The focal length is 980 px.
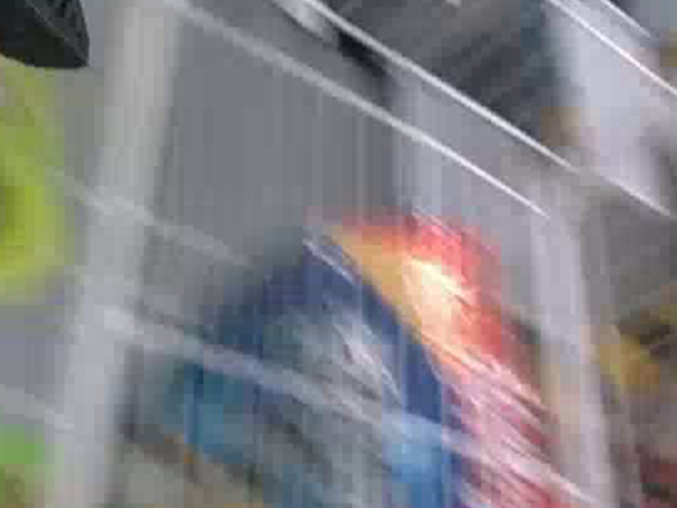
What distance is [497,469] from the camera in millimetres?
443

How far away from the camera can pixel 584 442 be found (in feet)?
1.589

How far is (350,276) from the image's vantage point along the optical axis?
0.483 m

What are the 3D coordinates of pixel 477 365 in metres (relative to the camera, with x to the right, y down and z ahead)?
(0.067, 0.054, 0.467)

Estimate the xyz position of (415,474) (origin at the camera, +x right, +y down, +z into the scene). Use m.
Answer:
(0.035, 0.099, 0.435)

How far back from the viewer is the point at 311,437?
1.497ft

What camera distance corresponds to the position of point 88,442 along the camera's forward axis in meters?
0.314

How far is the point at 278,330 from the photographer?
0.485 m

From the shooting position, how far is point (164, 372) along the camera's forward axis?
524 millimetres

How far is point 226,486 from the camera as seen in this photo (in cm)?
46.5

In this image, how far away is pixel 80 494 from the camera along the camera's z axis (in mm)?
307

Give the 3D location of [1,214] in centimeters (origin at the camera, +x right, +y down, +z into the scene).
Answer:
(-11.2, -1.3, 34.7)
